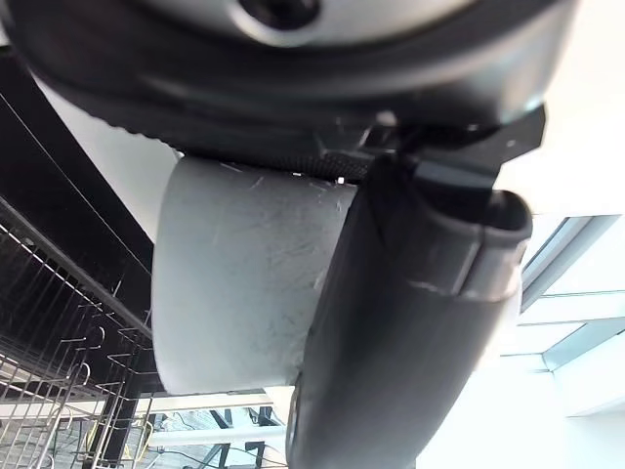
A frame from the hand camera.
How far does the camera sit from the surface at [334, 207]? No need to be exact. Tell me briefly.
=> Looks like 9 centimetres.
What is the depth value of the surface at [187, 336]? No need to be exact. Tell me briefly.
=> It's roughly 8 centimetres from the lens.
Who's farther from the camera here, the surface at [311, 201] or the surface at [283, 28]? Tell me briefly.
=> The farther one is the surface at [311, 201].
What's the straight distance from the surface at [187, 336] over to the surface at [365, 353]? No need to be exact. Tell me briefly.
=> About 5 centimetres.
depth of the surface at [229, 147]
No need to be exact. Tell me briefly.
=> Roughly 7 centimetres.
